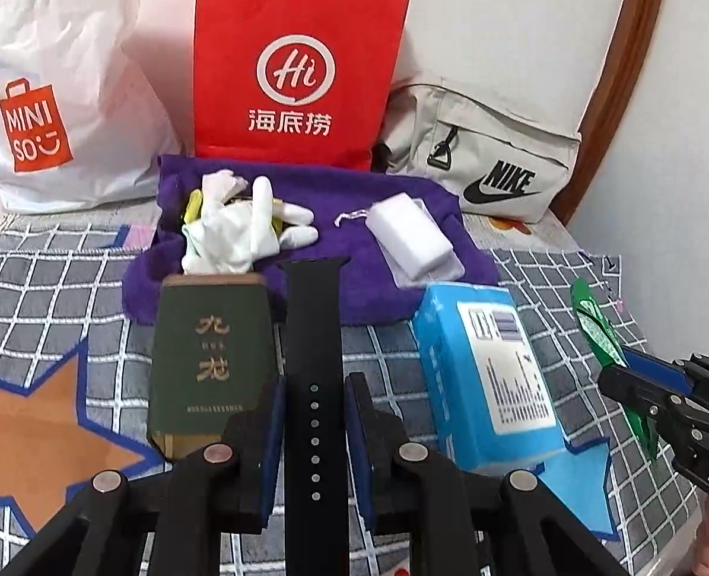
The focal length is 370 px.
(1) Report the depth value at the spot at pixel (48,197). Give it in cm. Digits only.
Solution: 29.5
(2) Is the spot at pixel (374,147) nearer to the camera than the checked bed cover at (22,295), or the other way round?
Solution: checked bed cover at (22,295)
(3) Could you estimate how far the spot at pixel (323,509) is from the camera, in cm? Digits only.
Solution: 10.0
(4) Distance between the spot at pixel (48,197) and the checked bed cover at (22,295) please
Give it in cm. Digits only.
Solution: 12.7
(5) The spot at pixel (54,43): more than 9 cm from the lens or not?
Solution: Yep.
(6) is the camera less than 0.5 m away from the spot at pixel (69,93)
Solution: Yep.
